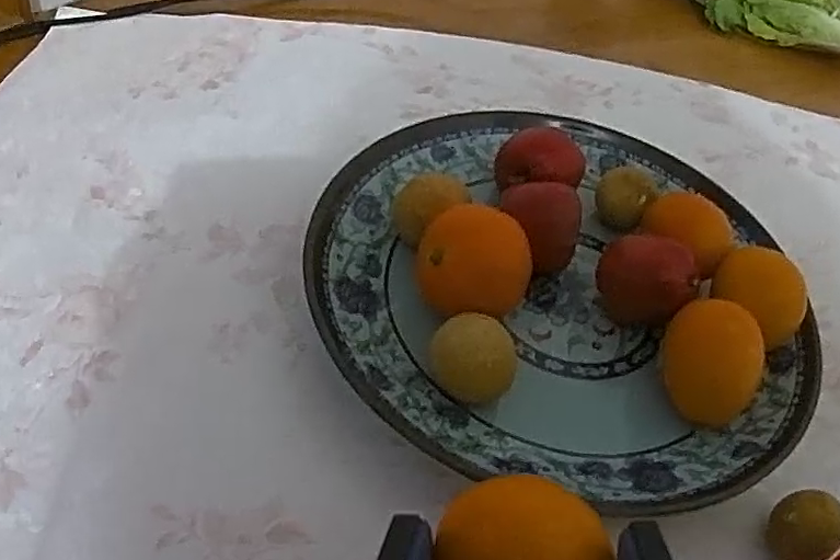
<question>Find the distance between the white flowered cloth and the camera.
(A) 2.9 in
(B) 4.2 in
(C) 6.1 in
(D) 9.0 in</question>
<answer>(C)</answer>
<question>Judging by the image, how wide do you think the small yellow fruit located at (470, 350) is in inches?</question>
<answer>0.9 in</answer>
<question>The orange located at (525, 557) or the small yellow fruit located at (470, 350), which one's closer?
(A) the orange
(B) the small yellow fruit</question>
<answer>(A)</answer>
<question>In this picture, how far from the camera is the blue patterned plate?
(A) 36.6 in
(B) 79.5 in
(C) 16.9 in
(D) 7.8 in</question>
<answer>(D)</answer>
